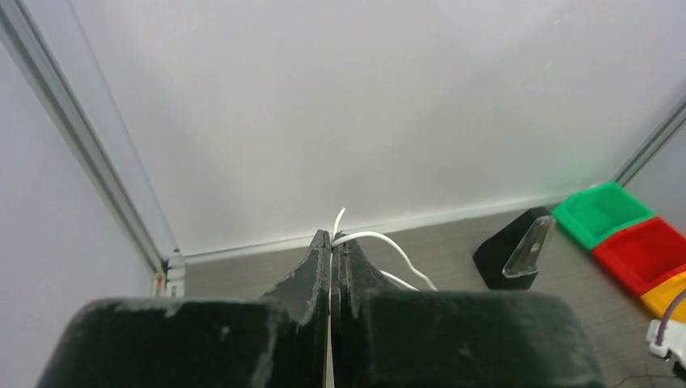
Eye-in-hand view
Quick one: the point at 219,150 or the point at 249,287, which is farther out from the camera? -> the point at 249,287
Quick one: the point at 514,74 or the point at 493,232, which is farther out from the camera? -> the point at 493,232
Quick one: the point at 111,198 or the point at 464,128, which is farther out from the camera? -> the point at 464,128
